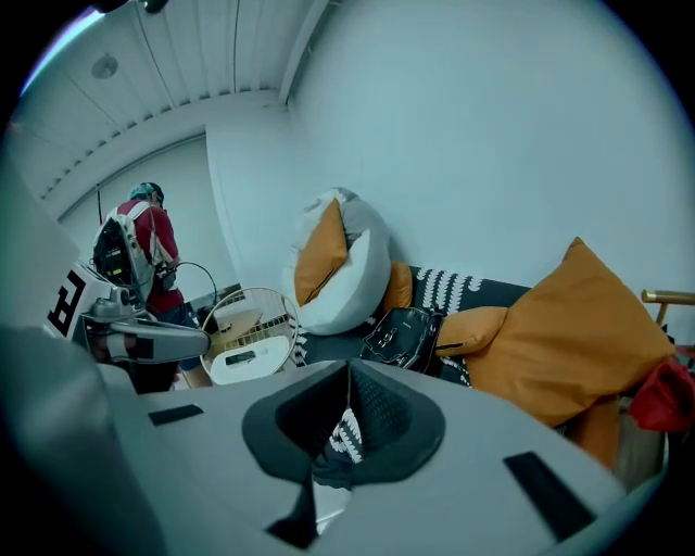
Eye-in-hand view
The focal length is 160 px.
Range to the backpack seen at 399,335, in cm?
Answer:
57.8
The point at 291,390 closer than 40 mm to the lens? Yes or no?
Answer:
No.
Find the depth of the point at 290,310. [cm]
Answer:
103.5
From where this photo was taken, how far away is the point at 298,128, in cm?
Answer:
150.0
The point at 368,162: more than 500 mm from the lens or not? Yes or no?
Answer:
Yes.
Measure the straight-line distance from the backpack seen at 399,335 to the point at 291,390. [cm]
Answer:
58.0
